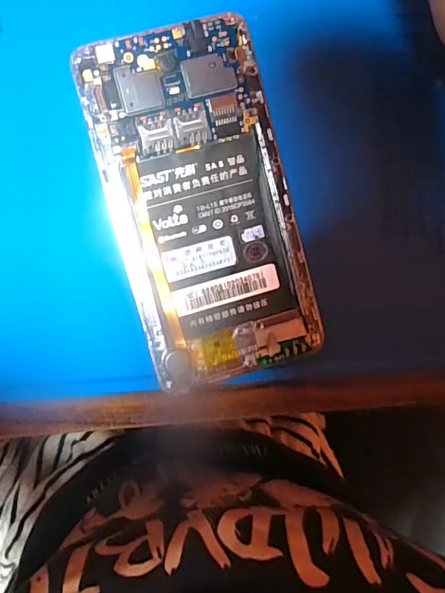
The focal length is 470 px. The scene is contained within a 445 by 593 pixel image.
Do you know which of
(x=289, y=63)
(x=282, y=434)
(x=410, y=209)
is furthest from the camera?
(x=282, y=434)

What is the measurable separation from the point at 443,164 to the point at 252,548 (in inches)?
6.98

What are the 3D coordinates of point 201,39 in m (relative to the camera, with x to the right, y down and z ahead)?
(-0.008, -0.099, 0.164)

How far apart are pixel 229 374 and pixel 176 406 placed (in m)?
0.027

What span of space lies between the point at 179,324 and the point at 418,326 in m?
0.106

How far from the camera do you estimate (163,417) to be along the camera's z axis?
0.209 meters

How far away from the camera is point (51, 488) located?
400 millimetres

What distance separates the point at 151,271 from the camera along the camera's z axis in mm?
184

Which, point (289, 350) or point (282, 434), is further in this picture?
point (282, 434)

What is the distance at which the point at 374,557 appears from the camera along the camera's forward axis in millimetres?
214

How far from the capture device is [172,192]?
179 millimetres

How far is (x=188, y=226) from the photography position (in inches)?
7.23

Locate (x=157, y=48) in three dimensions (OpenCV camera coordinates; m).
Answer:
(-0.025, -0.094, 0.161)

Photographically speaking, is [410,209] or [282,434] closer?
[410,209]

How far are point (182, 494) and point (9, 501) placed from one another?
0.724 ft

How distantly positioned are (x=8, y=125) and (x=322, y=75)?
133 millimetres

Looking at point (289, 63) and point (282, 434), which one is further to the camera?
point (282, 434)

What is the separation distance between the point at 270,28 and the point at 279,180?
0.211 ft

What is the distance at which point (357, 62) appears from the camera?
0.189 meters

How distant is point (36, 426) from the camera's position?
19.9cm

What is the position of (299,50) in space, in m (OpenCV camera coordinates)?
(0.032, -0.105, 0.185)

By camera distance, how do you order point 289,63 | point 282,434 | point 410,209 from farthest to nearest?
point 282,434
point 410,209
point 289,63

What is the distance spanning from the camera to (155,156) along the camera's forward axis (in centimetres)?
17.1
